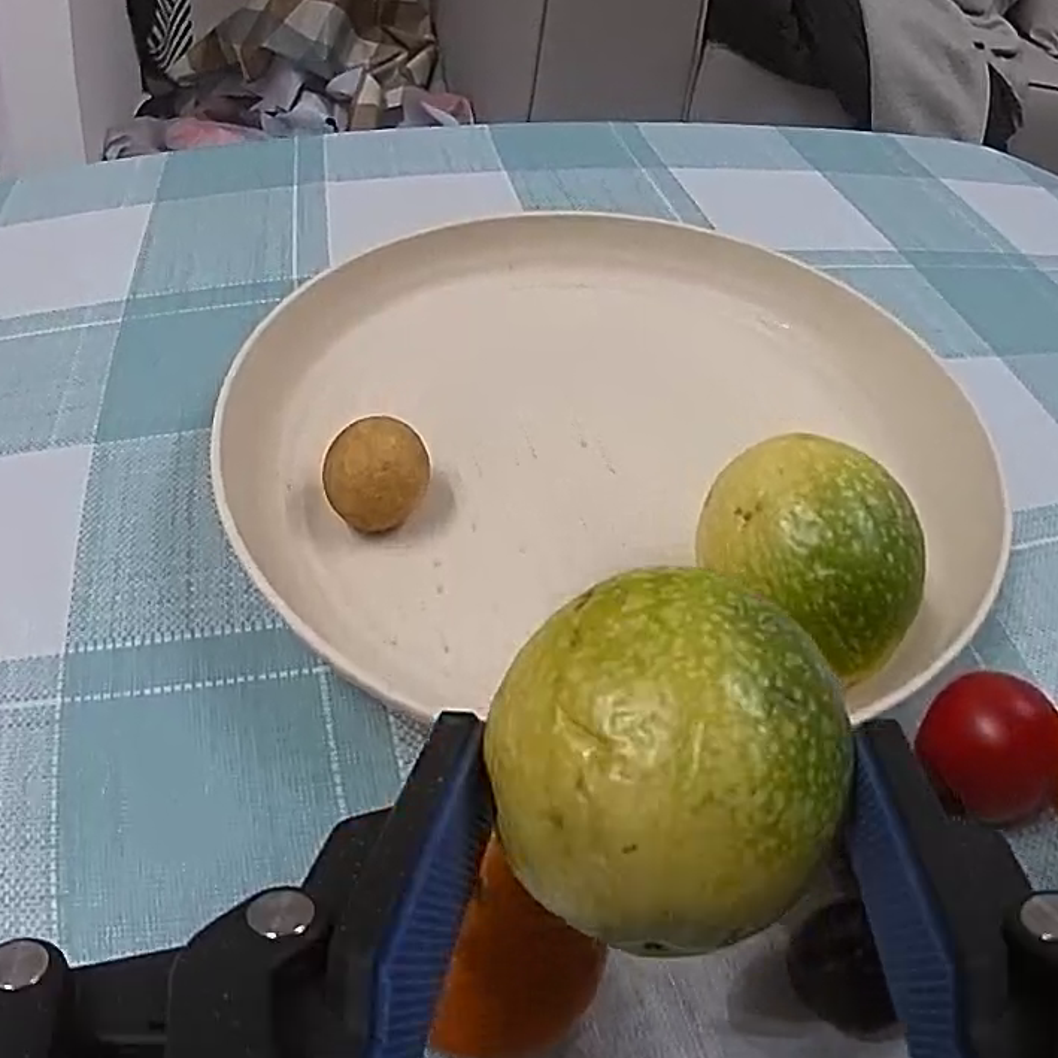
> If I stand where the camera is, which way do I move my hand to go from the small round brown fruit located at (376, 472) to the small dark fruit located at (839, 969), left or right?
Right.
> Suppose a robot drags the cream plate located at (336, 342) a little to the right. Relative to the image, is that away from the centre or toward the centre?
Toward the centre.
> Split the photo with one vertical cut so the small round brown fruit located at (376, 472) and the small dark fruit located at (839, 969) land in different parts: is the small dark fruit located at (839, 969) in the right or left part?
Right.
